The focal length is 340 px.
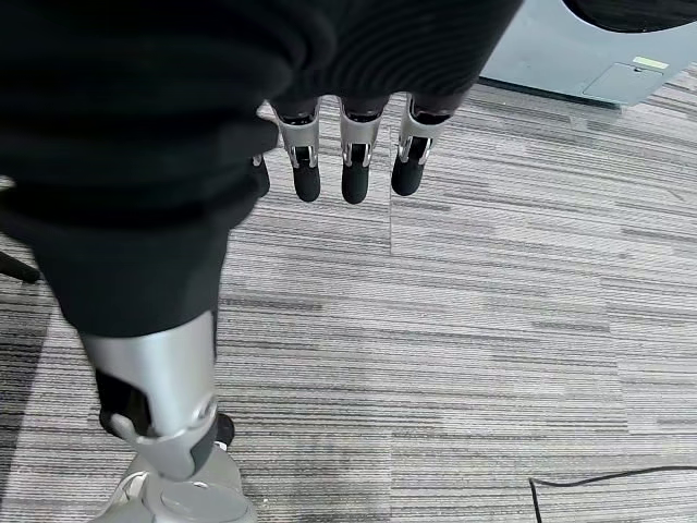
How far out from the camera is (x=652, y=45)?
652 millimetres

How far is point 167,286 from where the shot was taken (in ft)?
0.20

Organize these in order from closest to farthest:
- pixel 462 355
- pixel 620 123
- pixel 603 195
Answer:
pixel 462 355 < pixel 603 195 < pixel 620 123

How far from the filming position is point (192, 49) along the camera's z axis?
0.162ft

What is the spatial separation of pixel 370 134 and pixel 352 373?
452 mm

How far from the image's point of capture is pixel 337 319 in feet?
1.89

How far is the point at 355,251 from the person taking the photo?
2.027ft

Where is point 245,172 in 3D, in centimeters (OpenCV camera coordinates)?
(-1.8, -2.2, 7.2)

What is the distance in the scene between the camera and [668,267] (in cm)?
72.3

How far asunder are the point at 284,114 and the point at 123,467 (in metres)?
0.55

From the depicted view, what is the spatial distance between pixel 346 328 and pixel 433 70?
51.3cm

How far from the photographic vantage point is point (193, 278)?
64 millimetres

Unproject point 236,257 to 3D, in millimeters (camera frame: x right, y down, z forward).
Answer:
(-160, -35, 579)

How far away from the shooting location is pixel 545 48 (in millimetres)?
694

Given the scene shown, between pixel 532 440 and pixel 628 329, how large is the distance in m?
0.31

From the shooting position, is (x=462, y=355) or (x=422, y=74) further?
(x=462, y=355)

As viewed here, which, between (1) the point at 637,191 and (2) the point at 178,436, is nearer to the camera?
(2) the point at 178,436

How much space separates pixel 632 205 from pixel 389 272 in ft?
1.95

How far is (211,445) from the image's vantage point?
4.22 inches

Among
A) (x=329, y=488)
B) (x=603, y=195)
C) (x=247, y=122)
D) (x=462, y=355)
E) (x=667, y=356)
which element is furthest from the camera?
(x=603, y=195)

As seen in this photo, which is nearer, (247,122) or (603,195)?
(247,122)

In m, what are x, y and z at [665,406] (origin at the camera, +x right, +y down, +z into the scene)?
(0.618, 0.237, 0.629)

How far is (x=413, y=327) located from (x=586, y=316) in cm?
35.0
